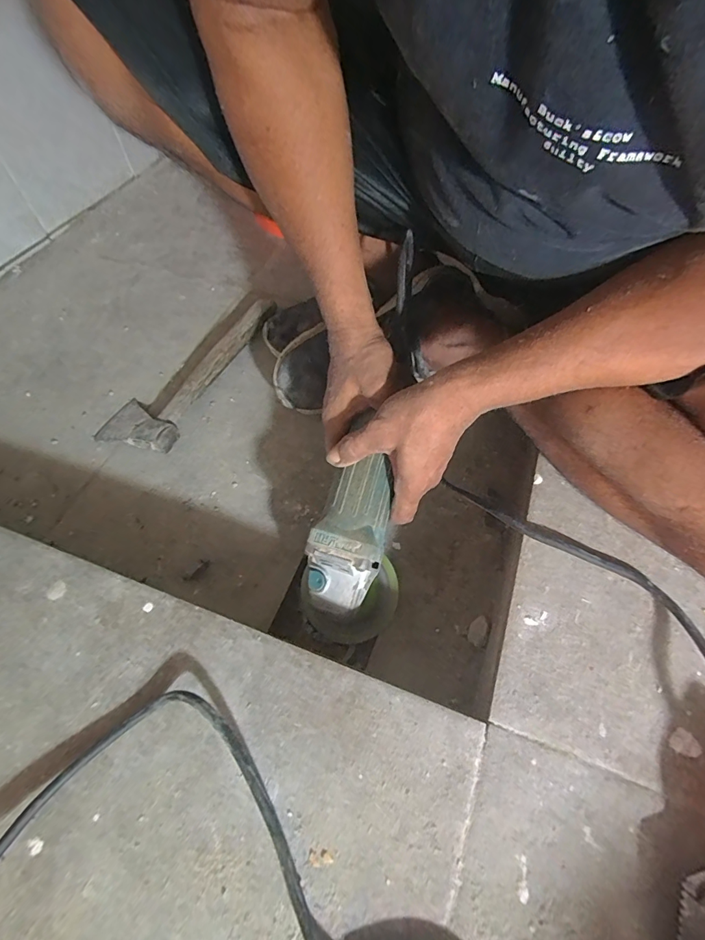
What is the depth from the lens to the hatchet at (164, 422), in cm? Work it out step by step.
Edges: (121, 443), (274, 304)
True size across the line of sight ~ 30.3 cm
Size in pixels = sqrt((274 - 121)**2 + (443 - 304)**2) = 207 px
Focal length ~ 430 px
Depth = focal length * true size / size in pixels = 430 * 30.3 / 207 = 62.9 cm
